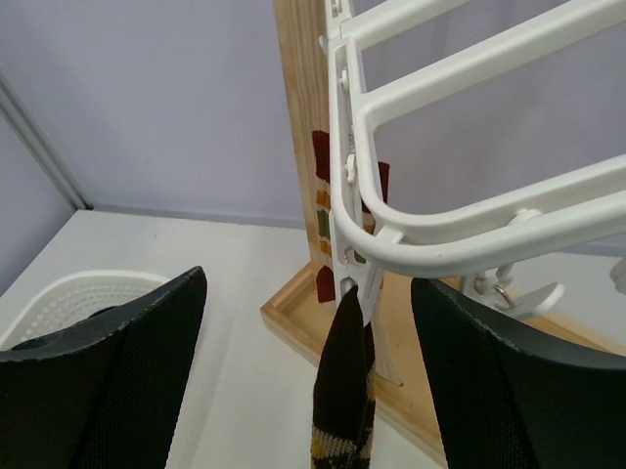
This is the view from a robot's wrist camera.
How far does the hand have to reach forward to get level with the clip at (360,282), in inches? 0.3 inches ahead.
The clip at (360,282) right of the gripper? yes
